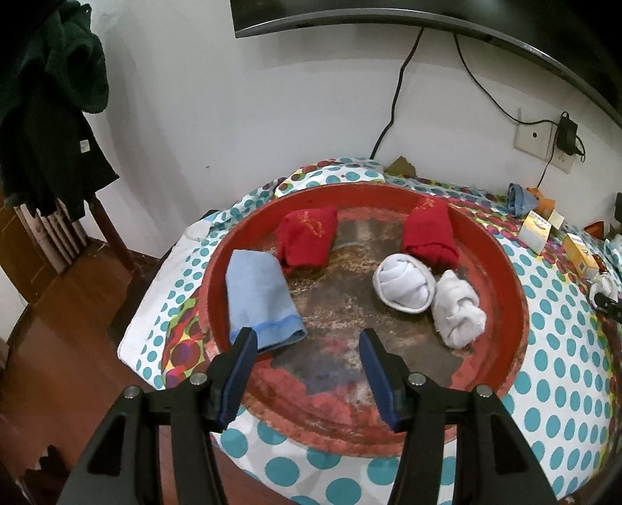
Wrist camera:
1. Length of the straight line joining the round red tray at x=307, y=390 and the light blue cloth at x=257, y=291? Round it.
Best guess: 9 centimetres.
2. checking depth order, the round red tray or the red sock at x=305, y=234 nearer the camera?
That would be the round red tray.
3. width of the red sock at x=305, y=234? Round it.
Something like 6 centimetres.
